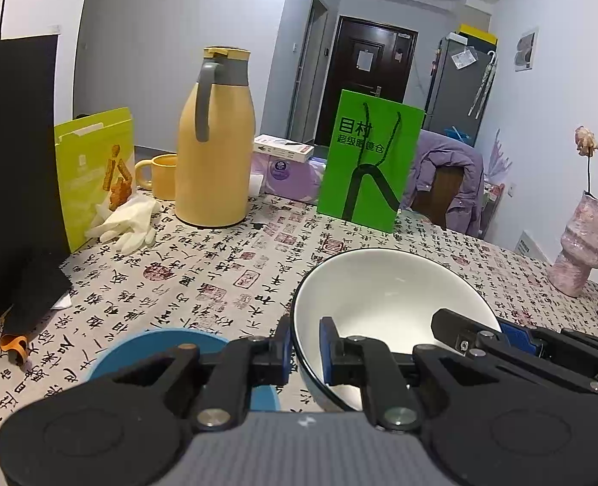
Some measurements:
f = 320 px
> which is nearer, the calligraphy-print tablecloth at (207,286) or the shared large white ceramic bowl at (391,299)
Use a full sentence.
Of the calligraphy-print tablecloth at (207,286) and the shared large white ceramic bowl at (391,299), nearest the camera position is the shared large white ceramic bowl.
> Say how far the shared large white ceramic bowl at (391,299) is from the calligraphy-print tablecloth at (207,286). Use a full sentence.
The direct distance between the shared large white ceramic bowl at (391,299) and the calligraphy-print tablecloth at (207,286) works out to 11.9 in.
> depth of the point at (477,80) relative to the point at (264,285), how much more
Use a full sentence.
How much farther the point at (477,80) is than the point at (264,285) from the camera: 80.6 in.
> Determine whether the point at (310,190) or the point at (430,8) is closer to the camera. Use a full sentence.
Looking at the point at (310,190) and the point at (430,8), the camera sits closer to the point at (310,190).
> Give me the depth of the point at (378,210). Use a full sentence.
Judging by eye, the point at (378,210) is 26.8 in from the camera.
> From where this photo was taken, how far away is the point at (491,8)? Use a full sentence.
Along the camera's viewing axis, the point at (491,8) is 97.5 in out.
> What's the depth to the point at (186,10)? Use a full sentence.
From the lens, the point at (186,10) is about 97.0 in away.
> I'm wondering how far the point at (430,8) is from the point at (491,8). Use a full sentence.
The straight-line distance between the point at (491,8) and the point at (430,8) is 54.3 in.
